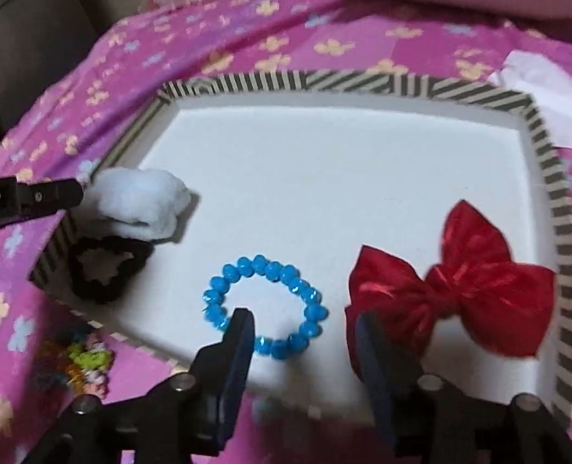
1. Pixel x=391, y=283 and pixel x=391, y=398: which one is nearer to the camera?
pixel x=391, y=398
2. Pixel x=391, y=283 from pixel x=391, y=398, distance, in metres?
0.081
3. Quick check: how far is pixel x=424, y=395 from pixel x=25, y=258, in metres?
0.359
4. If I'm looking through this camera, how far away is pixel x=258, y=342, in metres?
0.164
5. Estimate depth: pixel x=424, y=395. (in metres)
0.070
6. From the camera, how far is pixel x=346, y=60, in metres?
0.316
